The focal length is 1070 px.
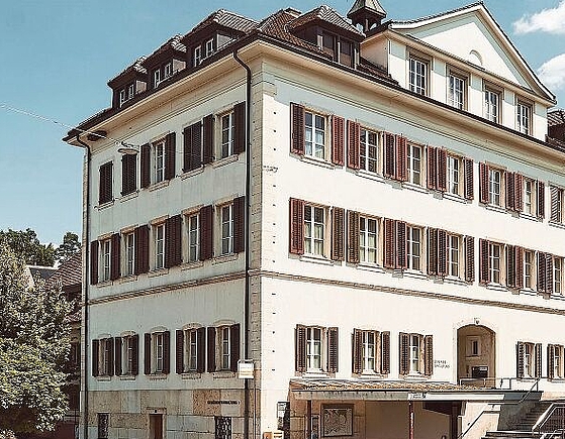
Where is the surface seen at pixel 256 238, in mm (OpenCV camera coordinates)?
(-817, 598, 33377)

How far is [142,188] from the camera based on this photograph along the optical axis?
131ft

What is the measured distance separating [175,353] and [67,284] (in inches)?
647

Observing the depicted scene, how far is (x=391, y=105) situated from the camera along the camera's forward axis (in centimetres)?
3821

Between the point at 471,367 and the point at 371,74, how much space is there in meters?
12.9

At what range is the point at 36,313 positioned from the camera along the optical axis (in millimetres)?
43711

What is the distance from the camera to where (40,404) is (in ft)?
66.6

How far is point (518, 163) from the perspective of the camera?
145 ft

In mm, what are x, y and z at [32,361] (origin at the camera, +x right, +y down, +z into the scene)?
(-4833, 2759, 20740)

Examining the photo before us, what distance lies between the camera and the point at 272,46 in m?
33.6

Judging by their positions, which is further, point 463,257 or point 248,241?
point 463,257

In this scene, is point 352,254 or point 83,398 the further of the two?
point 83,398

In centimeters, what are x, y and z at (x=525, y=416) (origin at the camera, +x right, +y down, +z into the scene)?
(772, 627, 3393)

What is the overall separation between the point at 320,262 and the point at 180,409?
6987 millimetres

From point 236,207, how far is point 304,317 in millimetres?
4160

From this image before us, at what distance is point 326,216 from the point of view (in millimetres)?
35378

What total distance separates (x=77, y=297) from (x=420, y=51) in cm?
2029

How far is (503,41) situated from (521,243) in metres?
8.28

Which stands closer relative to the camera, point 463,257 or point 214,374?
point 214,374

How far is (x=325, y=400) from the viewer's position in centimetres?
3296

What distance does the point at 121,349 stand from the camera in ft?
132
